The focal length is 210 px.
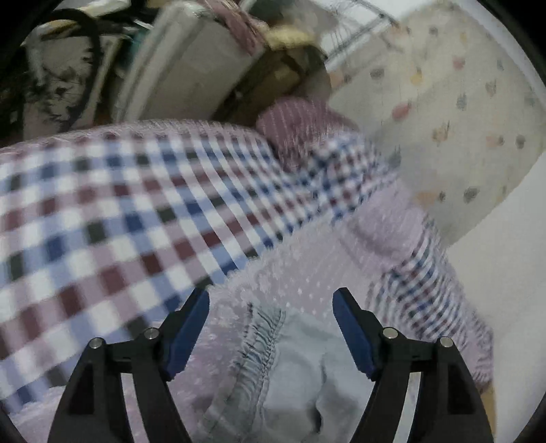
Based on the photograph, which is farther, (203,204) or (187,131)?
(187,131)

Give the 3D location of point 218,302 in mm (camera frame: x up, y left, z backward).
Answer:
(-74, 57, -224)

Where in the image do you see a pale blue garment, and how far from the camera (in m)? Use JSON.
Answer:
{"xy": [300, 392], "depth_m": 0.218}

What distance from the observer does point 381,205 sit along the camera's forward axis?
1.910 ft

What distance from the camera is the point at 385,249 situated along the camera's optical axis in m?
0.570

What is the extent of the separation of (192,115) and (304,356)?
925 millimetres

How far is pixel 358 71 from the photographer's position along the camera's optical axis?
2.608ft

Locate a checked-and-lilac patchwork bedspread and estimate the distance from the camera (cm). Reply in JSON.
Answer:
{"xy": [102, 204], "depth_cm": 16.8}

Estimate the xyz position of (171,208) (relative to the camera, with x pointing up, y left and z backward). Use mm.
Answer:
(36, 124, -244)

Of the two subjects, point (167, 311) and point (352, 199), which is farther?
point (352, 199)

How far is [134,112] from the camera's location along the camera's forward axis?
0.581m

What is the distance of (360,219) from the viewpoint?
1.909 ft

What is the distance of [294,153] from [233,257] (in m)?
0.395

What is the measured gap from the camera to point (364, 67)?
769mm

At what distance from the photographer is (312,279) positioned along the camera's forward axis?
373mm

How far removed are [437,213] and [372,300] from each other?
0.786m

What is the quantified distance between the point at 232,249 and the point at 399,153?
3.379 feet

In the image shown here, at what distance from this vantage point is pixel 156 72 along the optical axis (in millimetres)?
466

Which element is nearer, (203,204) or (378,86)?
(203,204)
